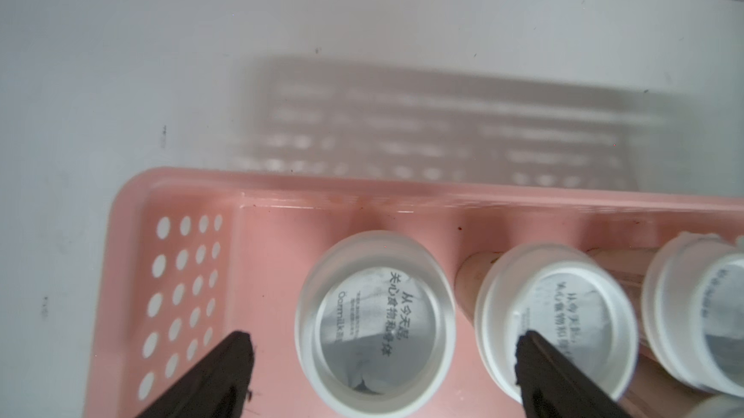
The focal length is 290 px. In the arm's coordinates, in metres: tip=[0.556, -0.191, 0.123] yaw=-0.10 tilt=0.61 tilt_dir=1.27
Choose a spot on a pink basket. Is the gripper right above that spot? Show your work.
Pink basket: pixel (251, 230)
Spot straight below the gripper: (376, 314)
Error right in the picture ~ -0.073 m
Error up in the picture ~ 0.031 m
Picture right, in the arm's axes = (cos(yaw), sin(yaw)) = (cos(-0.10), sin(-0.10)) = (0.995, -0.100)
Picture up, in the arm's axes = (-sin(yaw), cos(yaw)) = (0.100, 0.995)
Move = error right * picture right + error up * picture up = -0.073 * (0.995, -0.100) + 0.031 * (0.100, 0.995) = (-0.070, 0.038) m
New position = tip + move = (0.556, -0.191) + (-0.070, 0.038) = (0.486, -0.153) m
Length of the move = sqrt((-0.070)**2 + 0.038**2) = 0.080 m
Lined up (within 0.02 m)? 0.080 >= 0.02, so no
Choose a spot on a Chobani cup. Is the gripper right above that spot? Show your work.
Chobani cup: pixel (542, 288)
Spot straight below the gripper: (376, 314)
Error right in the picture ~ 0.076 m
Error up in the picture ~ 0.009 m
Picture right, in the arm's axes = (cos(yaw), sin(yaw)) = (cos(-0.10), sin(-0.10)) = (0.995, -0.100)
Picture up, in the arm's axes = (-sin(yaw), cos(yaw)) = (0.100, 0.995)
Move = error right * picture right + error up * picture up = 0.076 * (0.995, -0.100) + 0.009 * (0.100, 0.995) = (0.077, 0.001) m
New position = tip + move = (0.556, -0.191) + (0.077, 0.001) = (0.633, -0.190) m
Length of the move = sqrt(0.077**2 + 0.001**2) = 0.077 m
Lined up (within 0.02 m)? 0.077 >= 0.02, so no
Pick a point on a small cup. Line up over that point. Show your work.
Small cup: pixel (713, 299)
Spot straight below the gripper: (376, 314)
Error right in the picture ~ 0.166 m
Error up in the picture ~ 0.001 m
Picture right, in the arm's axes = (cos(yaw), sin(yaw)) = (cos(-0.10), sin(-0.10)) = (0.995, -0.100)
Picture up, in the arm's axes = (-sin(yaw), cos(yaw)) = (0.100, 0.995)
Move = error right * picture right + error up * picture up = 0.166 * (0.995, -0.100) + 0.001 * (0.100, 0.995) = (0.165, -0.016) m
New position = tip + move = (0.556, -0.191) + (0.165, -0.016) = (0.721, -0.207) m
Length of the move = sqrt(0.165**2 + (-0.016)**2) = 0.166 m
Already lined up (within 0.02 m)? 0.166 >= 0.02, so no
